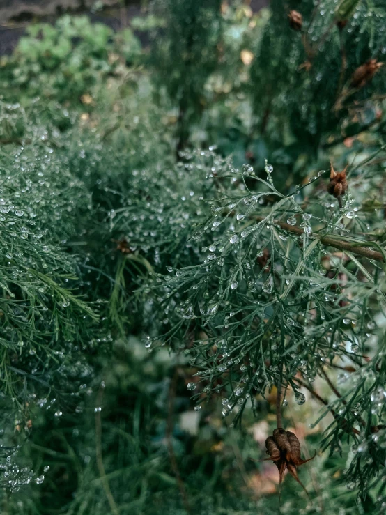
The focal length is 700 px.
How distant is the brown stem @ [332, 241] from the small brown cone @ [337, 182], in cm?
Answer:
3.1 cm
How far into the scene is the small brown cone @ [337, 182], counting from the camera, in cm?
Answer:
28.7 cm
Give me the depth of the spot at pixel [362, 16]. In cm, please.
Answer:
38.3 cm
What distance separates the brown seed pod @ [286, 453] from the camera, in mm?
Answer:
260 mm
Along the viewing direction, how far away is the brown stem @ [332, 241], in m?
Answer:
0.268 m
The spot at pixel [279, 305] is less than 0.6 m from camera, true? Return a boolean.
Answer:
true
